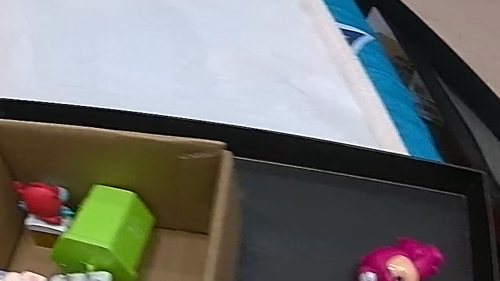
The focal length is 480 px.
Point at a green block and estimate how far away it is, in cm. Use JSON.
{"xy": [113, 225], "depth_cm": 28.5}
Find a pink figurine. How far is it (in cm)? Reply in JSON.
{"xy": [389, 275], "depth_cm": 29.5}
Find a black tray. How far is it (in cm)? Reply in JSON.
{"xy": [318, 202], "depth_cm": 36.0}
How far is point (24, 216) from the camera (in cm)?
32.8
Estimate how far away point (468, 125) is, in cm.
44.4
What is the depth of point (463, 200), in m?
0.36
